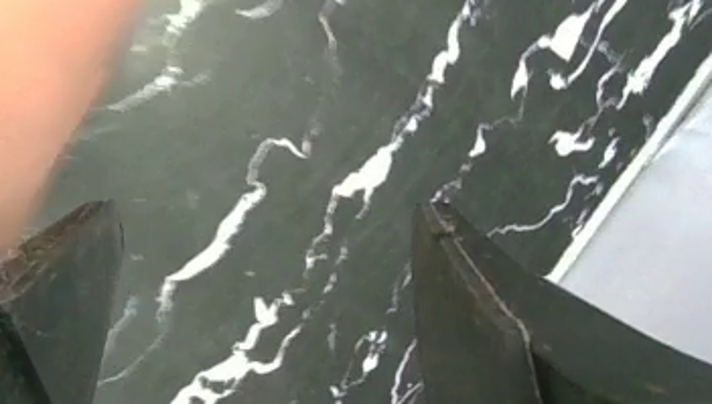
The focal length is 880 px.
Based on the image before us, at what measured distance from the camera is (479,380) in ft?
0.320

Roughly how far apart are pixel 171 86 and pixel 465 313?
242mm

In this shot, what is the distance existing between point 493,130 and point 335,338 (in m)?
0.116

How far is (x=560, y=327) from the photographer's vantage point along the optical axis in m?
0.092

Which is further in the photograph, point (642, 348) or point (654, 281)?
point (654, 281)

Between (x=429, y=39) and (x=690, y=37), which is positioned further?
(x=690, y=37)

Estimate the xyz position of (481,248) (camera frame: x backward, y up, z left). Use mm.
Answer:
(-118, -6, -16)

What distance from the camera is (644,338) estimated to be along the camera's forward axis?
0.299 feet

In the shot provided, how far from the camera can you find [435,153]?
1.273 feet

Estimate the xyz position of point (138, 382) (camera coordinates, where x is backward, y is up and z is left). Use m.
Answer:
(-0.353, -0.071, 0.087)

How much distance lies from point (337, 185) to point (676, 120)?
0.195m

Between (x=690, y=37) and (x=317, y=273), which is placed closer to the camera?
(x=317, y=273)

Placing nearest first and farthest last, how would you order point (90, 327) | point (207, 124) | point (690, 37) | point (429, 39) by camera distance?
point (90, 327), point (207, 124), point (429, 39), point (690, 37)

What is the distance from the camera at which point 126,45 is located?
1.021ft

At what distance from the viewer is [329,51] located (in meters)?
0.350

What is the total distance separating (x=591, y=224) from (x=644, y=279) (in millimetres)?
39

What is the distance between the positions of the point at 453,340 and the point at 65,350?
0.169 feet

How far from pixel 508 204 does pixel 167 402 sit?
0.176 metres

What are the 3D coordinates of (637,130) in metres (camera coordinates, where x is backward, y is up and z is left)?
(-0.443, 0.036, -0.139)

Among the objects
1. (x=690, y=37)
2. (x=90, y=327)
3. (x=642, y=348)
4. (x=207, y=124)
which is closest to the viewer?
(x=642, y=348)

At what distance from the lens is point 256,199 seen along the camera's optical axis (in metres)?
0.354

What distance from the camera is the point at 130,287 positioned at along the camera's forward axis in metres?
0.339

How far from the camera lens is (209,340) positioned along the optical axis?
362 mm
